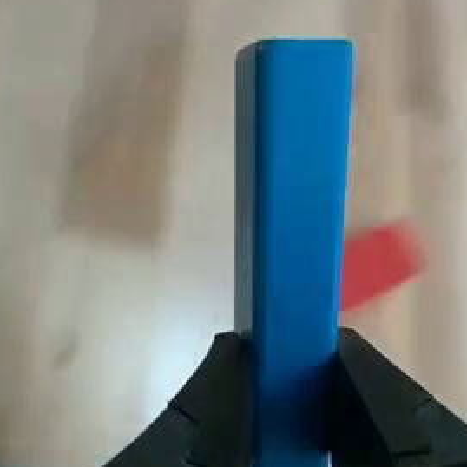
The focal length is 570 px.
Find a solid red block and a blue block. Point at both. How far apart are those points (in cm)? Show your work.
Solid red block: at (382, 256), depth ≈ 27.7 cm
Blue block: at (294, 72), depth ≈ 8.2 cm
Difference in the image plane ≈ 7.4 cm
Depth difference = 27.7 − 8.2 = 19.5 cm
Total distance = √(difference in the image plane² + depth difference²) = √(7.4² + 19.5²) = 20.9 cm
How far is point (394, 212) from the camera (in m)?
0.30
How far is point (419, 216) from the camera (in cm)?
31.0
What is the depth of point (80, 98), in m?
0.25
